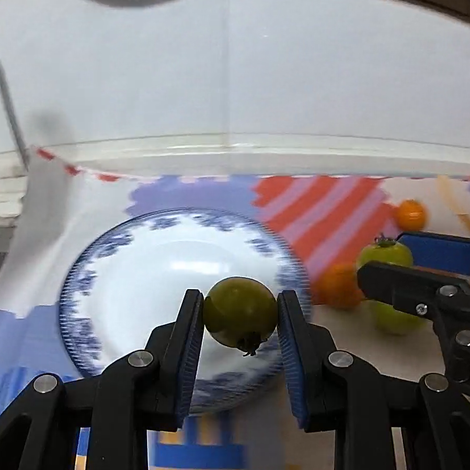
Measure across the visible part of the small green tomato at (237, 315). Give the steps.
True span ≈ 2.9 cm
Opposite edges: (217, 341), (263, 284)
Span in pixels = √((263 - 217)² + (341 - 284)²) = 73 px
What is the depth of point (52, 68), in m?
0.312
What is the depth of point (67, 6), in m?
0.266
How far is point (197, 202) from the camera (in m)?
0.373
